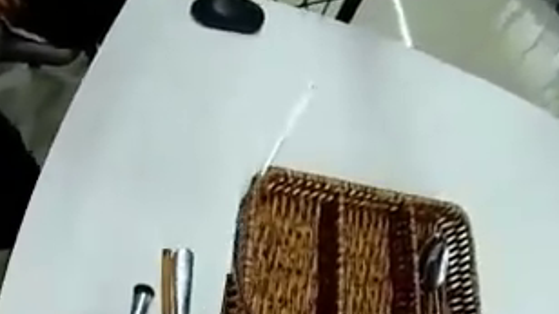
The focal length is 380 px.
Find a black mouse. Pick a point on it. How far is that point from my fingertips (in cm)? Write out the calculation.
Where the fingertips would meet: at (283, 307), depth ≈ 12.8 cm
Black mouse: at (222, 9), depth ≈ 49.3 cm
Forward = object depth - fingertip depth = 49.3 - 12.8 = 36.5 cm
Right of the fingertips ≈ -5.0 cm
Down from the fingertips ≈ -24.7 cm
Distance = √(forward² + right² + down²) = √(36.5² + (-5.0)² + (-24.7)²) = 44.4 cm
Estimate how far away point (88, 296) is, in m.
0.30
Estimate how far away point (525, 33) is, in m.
2.99
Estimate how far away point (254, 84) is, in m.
0.47
